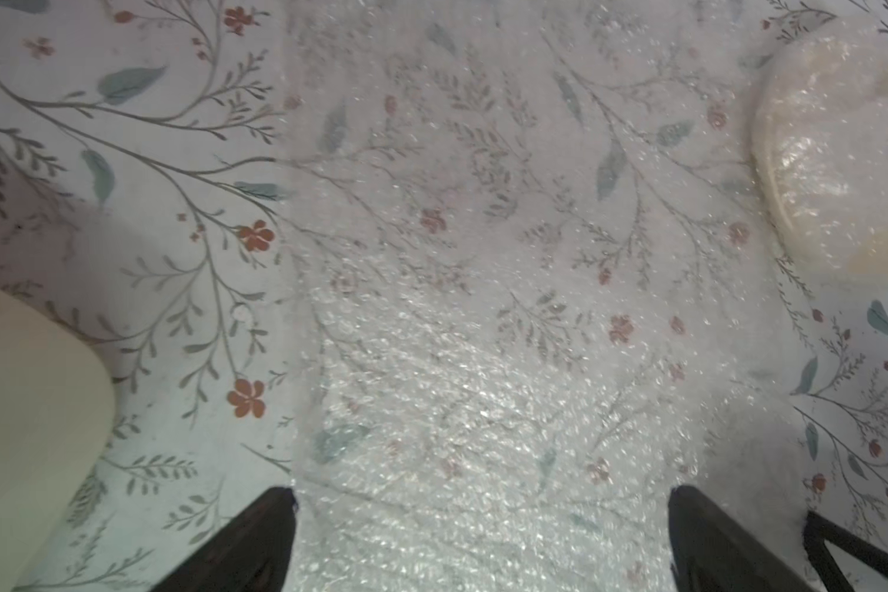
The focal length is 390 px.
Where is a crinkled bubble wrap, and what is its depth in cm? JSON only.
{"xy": [536, 246], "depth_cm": 22.7}
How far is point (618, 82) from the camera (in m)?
0.244
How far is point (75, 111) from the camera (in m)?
0.187
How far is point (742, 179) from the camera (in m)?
0.256
